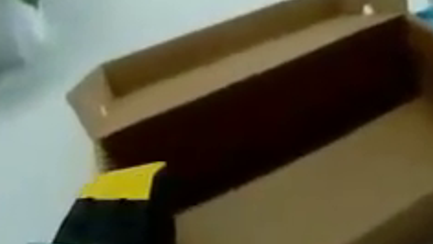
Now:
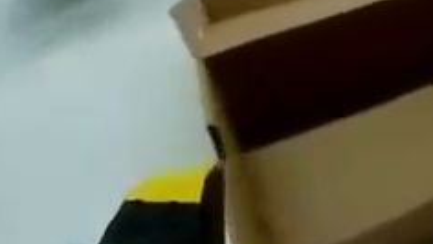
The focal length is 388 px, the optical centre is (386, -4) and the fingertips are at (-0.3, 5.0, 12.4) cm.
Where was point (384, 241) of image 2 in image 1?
out of view
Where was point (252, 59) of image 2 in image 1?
[153, 134]
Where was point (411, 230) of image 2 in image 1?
out of view
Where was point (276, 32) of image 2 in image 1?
[173, 106]
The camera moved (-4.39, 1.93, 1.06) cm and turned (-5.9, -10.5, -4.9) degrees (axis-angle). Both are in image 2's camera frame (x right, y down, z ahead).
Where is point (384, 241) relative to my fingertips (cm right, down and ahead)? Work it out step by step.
Same point in image 1: out of view, so can't triangulate
Depth ~ 17.4 cm
Right of the camera ~ -0.1 cm
Down from the camera ~ 12.8 cm
From the fingertips = (right, down, depth) - fingertips = (-0.1, 12.8, 17.4) - (-0.3, 5.0, 12.4) = (0.2, 7.8, 5.0) cm
Between the fingers? no
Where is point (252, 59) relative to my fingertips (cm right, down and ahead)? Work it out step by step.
Same point in image 1: (153, 134)
Lens distortion: too large to triangulate
Depth ~ 26.2 cm
Right of the camera ~ -9.5 cm
Down from the camera ~ 4.5 cm
From the fingertips = (right, down, depth) - fingertips = (-9.5, 4.5, 26.2) - (-0.3, 5.0, 12.4) = (-9.2, -0.5, 13.8) cm
Between the fingers? no
